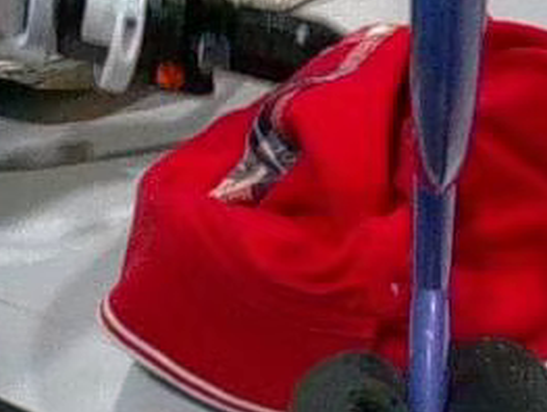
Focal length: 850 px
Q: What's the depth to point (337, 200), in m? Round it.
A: 0.26 meters
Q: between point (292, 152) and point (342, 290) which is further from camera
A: Point (292, 152)
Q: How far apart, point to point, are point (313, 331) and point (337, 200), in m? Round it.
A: 0.04 meters
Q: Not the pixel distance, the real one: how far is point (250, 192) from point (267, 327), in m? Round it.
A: 0.05 meters
